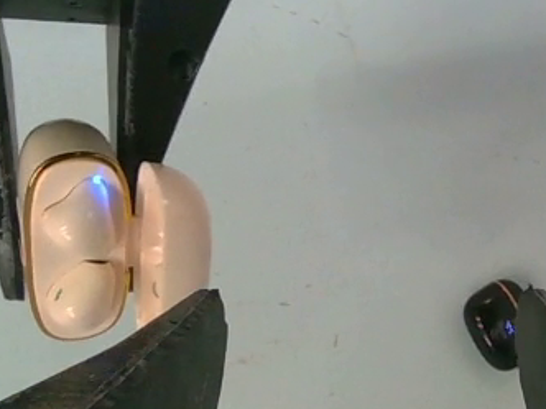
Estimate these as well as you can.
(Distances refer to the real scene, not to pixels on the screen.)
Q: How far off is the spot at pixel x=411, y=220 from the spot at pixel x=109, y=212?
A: 30.1 cm.
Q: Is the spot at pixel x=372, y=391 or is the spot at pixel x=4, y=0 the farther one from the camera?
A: The spot at pixel x=372, y=391.
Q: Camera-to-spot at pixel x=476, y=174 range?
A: 45.8 cm.
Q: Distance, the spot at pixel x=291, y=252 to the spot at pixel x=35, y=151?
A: 26.2 cm.
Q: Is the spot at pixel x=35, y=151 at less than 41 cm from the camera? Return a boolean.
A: True
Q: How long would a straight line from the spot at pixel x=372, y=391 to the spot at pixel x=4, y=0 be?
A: 30.3 cm.
